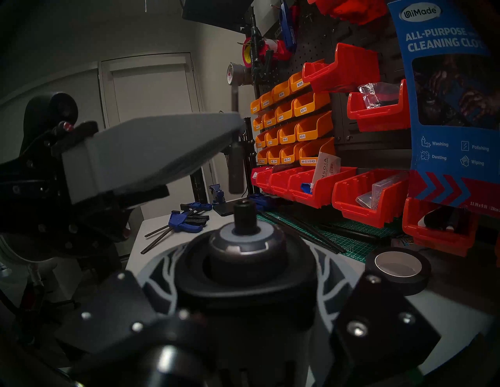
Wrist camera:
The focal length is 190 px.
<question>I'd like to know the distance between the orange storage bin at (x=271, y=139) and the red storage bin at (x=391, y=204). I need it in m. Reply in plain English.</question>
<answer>0.545 meters or so.</answer>
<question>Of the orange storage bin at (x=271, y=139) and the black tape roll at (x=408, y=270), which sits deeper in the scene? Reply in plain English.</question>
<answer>I'd go with the orange storage bin.</answer>
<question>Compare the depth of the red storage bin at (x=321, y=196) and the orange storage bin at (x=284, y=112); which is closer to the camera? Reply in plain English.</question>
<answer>Closer: the red storage bin</answer>
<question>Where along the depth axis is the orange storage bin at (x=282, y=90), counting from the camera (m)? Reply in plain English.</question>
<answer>It's about 0.607 meters away.</answer>
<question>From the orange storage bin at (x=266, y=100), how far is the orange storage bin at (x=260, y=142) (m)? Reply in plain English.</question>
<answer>Around 0.177 meters, point to point.</answer>
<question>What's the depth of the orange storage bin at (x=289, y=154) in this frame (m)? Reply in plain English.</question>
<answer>Roughly 0.700 meters from the viewpoint.</answer>
